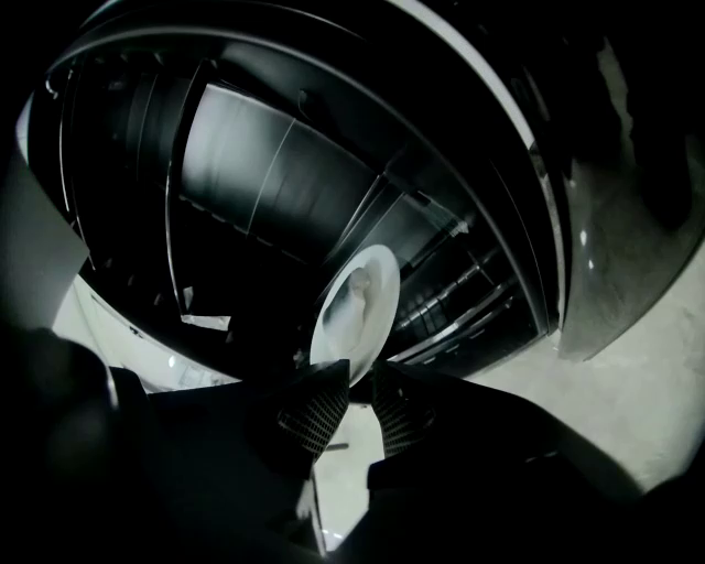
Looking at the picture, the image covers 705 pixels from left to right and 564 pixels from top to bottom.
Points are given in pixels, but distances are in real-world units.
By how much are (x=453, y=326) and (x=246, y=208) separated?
1.393ft

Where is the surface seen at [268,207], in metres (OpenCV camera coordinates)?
(-0.190, -0.152, 0.302)

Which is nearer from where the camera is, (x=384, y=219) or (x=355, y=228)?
(x=384, y=219)

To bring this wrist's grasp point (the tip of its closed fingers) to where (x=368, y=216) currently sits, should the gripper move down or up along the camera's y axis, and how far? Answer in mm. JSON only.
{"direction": "up", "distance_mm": 173}

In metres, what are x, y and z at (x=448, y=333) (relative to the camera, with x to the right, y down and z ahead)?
(0.107, 0.063, 0.184)

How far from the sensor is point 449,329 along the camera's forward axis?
0.182 meters

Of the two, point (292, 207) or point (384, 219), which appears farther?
point (292, 207)

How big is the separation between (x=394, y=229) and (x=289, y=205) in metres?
0.224

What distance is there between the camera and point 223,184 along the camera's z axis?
25.6 centimetres

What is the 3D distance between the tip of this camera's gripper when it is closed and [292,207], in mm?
317

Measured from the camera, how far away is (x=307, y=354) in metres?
0.266

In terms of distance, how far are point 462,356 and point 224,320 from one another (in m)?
0.367

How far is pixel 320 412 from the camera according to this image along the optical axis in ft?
0.235

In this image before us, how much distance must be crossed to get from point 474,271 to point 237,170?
1.581 feet

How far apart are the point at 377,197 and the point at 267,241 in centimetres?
26.0

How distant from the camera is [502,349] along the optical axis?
0.608 feet

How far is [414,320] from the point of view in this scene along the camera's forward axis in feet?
1.116

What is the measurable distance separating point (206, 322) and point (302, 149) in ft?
1.055

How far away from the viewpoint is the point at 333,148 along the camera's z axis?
247mm

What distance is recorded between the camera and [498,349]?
19.0cm

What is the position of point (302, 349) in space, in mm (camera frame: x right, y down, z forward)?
(-102, 120, 272)

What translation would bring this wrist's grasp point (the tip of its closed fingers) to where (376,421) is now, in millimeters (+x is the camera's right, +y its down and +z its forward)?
(48, 315, 256)

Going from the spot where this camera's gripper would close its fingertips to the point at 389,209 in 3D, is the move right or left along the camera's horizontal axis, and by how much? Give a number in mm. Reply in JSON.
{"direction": "right", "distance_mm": 45}

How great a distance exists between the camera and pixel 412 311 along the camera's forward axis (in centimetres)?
34.2

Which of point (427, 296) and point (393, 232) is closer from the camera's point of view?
point (393, 232)
